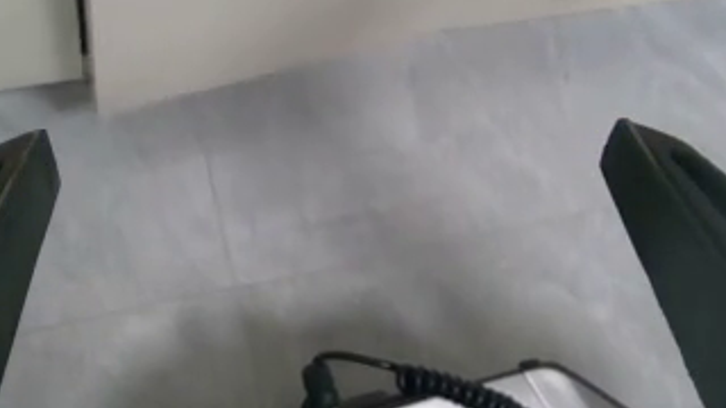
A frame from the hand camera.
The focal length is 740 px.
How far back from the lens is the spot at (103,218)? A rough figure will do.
781 mm
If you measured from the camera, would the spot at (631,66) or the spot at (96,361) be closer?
the spot at (96,361)
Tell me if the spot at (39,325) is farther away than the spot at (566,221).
no
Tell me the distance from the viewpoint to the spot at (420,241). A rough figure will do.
878 mm
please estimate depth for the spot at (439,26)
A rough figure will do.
863 mm
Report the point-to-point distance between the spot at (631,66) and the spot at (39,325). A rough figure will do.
832 mm
